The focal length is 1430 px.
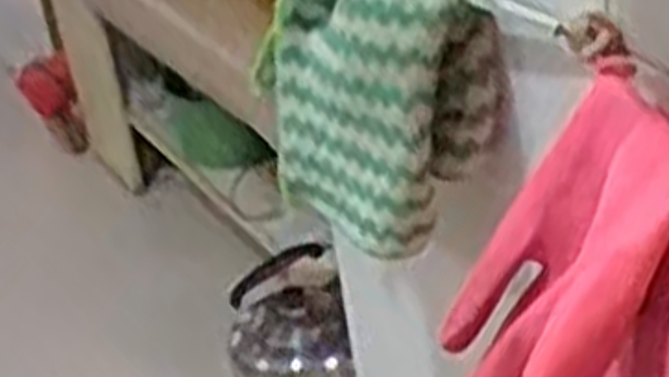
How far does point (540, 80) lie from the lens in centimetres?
60.6

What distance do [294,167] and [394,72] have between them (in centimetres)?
8.9

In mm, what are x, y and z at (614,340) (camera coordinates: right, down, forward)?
(99, 54, 500)

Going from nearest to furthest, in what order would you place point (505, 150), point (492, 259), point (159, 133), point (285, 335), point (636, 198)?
1. point (636, 198)
2. point (492, 259)
3. point (505, 150)
4. point (285, 335)
5. point (159, 133)

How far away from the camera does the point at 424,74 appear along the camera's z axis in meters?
0.611

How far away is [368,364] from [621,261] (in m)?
0.415

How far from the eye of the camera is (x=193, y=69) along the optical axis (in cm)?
225.1

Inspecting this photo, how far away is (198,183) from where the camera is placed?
242.2cm

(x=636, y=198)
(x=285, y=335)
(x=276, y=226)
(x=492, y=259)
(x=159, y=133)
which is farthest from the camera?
(x=159, y=133)

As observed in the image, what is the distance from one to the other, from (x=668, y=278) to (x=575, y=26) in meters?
0.102

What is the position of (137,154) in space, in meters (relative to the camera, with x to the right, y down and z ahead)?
(-0.319, -0.055, 2.387)

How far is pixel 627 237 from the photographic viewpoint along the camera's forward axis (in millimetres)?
489

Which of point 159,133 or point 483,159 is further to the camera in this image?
point 159,133

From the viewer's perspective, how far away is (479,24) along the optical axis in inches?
23.61

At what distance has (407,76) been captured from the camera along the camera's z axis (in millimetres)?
613

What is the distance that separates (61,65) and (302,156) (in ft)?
6.029

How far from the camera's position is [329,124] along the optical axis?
2.166 feet

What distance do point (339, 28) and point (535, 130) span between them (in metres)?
0.099

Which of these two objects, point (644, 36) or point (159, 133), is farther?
point (159, 133)

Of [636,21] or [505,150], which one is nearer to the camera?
[636,21]

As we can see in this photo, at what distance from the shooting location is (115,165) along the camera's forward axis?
2.374 metres

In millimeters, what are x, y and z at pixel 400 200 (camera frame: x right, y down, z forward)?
(29, 5, 644)

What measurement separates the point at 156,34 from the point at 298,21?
1.608m
